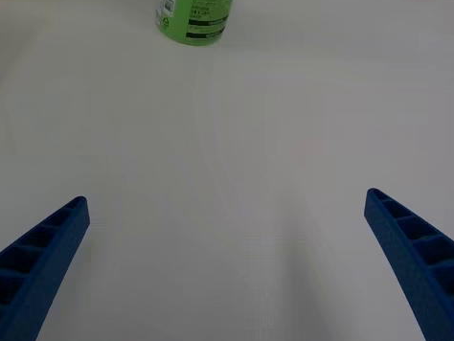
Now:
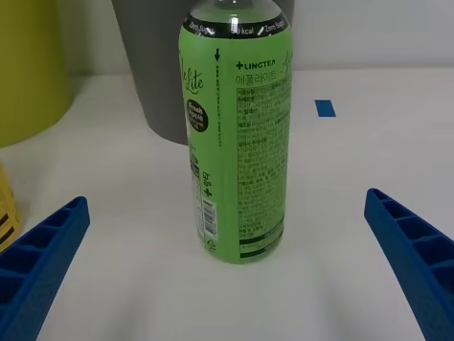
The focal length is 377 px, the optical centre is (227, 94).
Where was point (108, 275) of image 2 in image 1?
[79, 24]
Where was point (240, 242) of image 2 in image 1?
[189, 22]
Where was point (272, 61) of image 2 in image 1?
out of view
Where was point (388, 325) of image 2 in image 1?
[278, 98]
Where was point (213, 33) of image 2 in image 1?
out of view
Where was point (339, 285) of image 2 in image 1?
[253, 72]
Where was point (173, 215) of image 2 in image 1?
[137, 3]
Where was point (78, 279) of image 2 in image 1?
[53, 20]
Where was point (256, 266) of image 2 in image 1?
[195, 48]
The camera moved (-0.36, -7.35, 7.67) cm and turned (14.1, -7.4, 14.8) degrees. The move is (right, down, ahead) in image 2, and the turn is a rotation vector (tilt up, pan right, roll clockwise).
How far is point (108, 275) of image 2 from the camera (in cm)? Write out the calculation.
Same point in image 1: (79, 24)
Lens distortion: small
Without the rotation = (79, 24) rotated by (-14.1, 7.4, -14.8) degrees = (132, 150)
Disparity in y = 150 - 275 = -125 px
Pixels from centre = 150 - 94 = 56 px
Depth = (focal length * move down - pixels from centre * move ahead) / disparity = (377 * (-7.35) - 56 * 7.67) / (-125) = (-2770.95 - 429.52) / (-125) = -3200.47 / (-125) = 25.6 cm
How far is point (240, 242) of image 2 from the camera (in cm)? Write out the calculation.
Same point in image 1: (189, 22)
Lens distortion: small
Without the rotation = (189, 22) rotated by (-14.1, 7.4, -14.8) degrees = (233, 121)
Disparity in y = 121 - 242 = -121 px
Pixels from centre = 121 - 94 = 27 px
Depth = (focal length * move down - pixels from centre * move ahead) / disparity = (377 * (-7.35) - 27 * 7.67) / (-121) = (-2770.95 - 207.09) / (-121) = -2978.04 / (-121) = 24.6 cm
